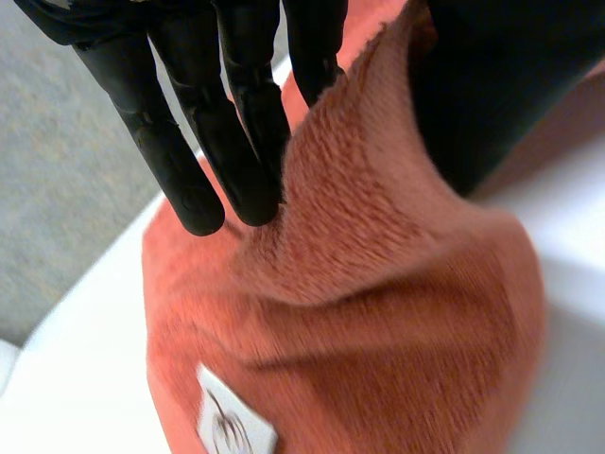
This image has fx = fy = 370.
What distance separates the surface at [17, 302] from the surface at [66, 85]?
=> Approximately 0.321 m.
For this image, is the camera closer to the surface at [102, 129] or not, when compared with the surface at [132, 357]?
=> No.
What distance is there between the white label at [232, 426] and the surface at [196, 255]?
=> Approximately 0.156 m.
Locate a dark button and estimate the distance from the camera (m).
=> No dark button in view.
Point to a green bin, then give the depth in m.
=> No green bin visible.
